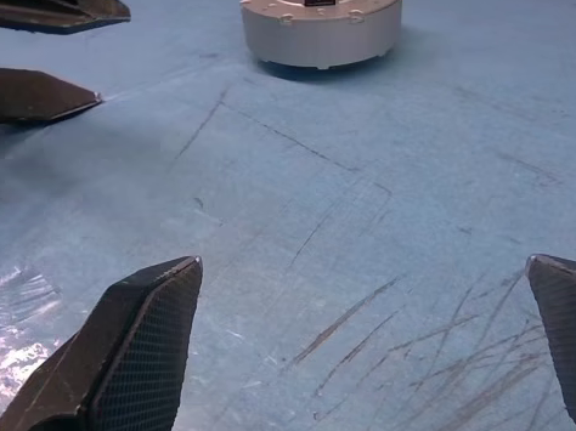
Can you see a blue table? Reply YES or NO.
YES

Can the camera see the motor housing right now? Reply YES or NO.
YES

